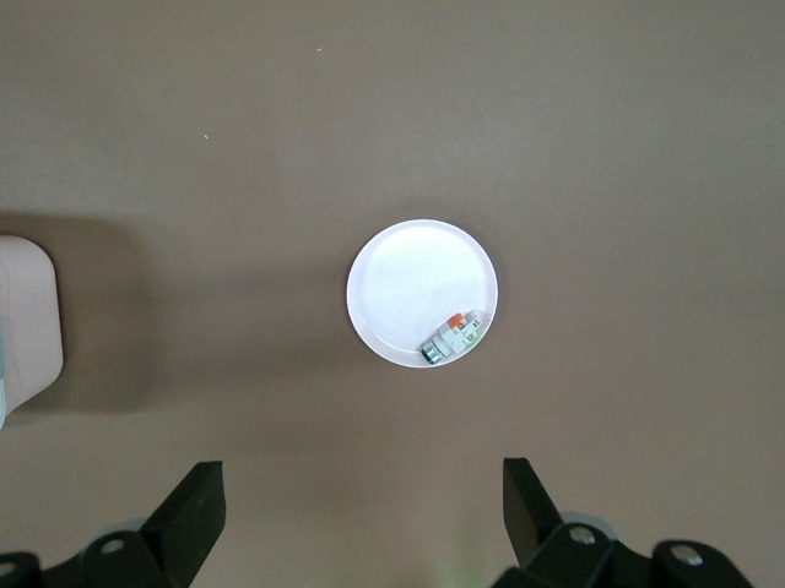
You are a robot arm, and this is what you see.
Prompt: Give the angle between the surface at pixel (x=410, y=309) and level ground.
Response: about 1 deg

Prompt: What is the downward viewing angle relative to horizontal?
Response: about 79 deg

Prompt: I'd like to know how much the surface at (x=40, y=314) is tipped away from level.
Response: about 82 deg

